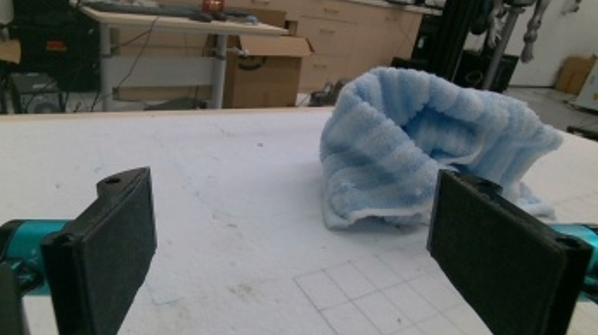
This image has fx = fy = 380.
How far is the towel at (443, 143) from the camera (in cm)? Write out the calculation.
Physical size ≈ 16.7 cm
Opposite edges: (320, 149), (560, 138)
Size in the image = √((560 − 320)² + (149 − 138)²) = 240 px
Distance from the camera = focal length × physical size ÷ size in the image = 380 × 16.7 ÷ 240 = 26.4 cm
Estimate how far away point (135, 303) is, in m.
0.171
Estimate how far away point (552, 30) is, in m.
4.162
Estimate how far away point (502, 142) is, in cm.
25.5
